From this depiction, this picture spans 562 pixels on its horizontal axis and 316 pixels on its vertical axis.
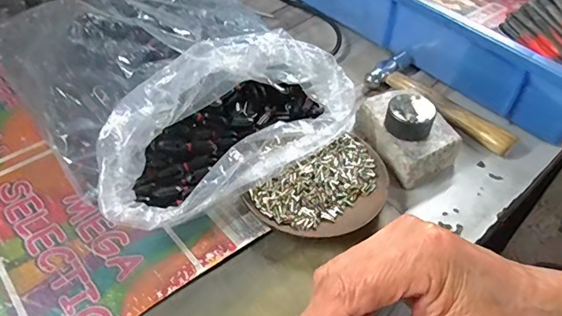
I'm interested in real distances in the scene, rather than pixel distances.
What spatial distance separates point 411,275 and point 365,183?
0.176m

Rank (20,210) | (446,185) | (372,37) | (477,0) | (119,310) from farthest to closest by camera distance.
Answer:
(477,0) > (372,37) > (446,185) > (20,210) > (119,310)

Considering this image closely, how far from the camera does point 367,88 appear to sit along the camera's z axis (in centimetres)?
46.1

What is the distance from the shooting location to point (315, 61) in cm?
38.4

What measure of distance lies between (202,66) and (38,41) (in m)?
0.158

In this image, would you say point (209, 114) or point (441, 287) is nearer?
point (441, 287)

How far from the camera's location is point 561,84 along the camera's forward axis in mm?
366

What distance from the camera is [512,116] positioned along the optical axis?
0.426 metres

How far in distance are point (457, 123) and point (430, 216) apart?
11.3 centimetres

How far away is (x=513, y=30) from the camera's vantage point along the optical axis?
1.429 ft

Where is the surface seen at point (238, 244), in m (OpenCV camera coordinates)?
(-0.031, 0.062, 0.323)

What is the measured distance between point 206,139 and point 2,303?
0.186 metres

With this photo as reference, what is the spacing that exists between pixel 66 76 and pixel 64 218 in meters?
0.113

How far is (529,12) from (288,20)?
261 millimetres

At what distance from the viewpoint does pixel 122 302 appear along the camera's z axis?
11.48 inches

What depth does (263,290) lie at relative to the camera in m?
0.304

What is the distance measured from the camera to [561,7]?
44.0cm

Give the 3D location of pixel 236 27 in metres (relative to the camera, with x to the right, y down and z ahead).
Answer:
(-0.043, -0.126, 0.435)

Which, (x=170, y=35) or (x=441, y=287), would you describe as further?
(x=170, y=35)

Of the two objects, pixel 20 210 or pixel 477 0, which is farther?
pixel 477 0

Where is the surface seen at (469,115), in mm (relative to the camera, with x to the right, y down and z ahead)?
(175, -39, 416)

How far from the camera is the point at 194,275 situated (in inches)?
12.05

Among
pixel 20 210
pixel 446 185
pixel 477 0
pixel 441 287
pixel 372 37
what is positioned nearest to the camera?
pixel 441 287
